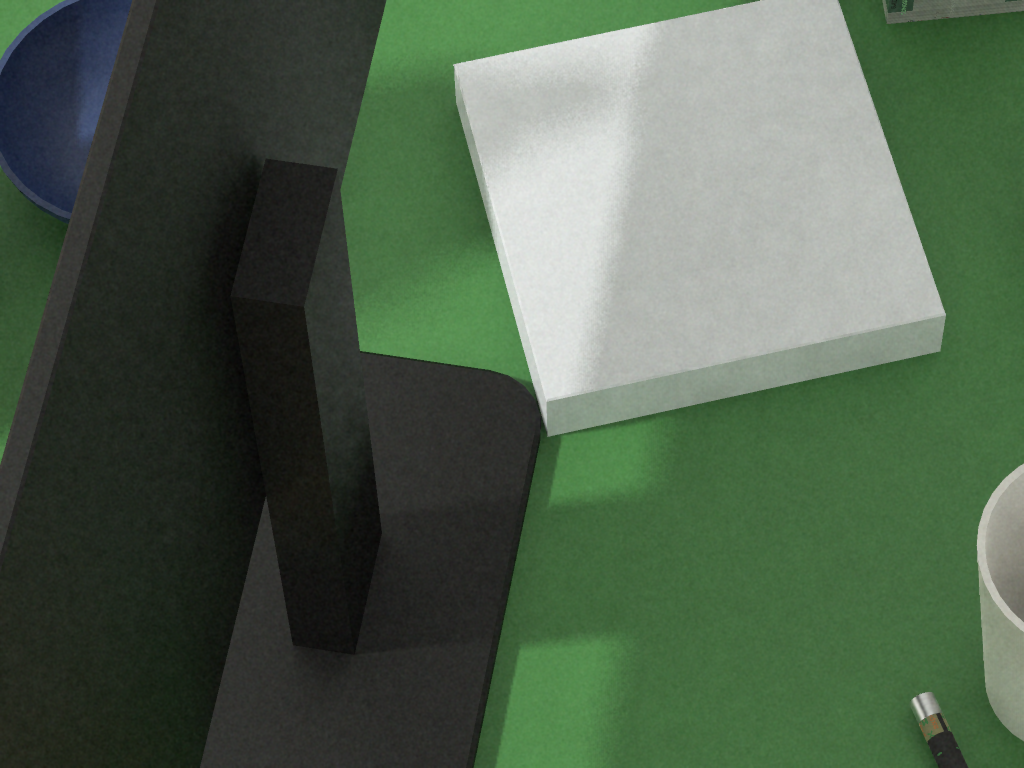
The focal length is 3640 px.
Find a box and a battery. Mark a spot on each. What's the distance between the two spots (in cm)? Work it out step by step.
Box: pixel (695, 211), depth ≈ 151.2 cm
Battery: pixel (937, 731), depth ≈ 141.6 cm
Gap across the image ≈ 22.5 cm
Depth gap = 151.2 - 141.6 = 9.6 cm
Straight-line distance = sqrt(gap across the image^2 + depth gap^2) = sqrt(22.5^2 + 9.6^2) = 24.5 cm
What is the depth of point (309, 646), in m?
1.440
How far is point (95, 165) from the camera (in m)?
1.017
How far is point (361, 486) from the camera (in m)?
1.391
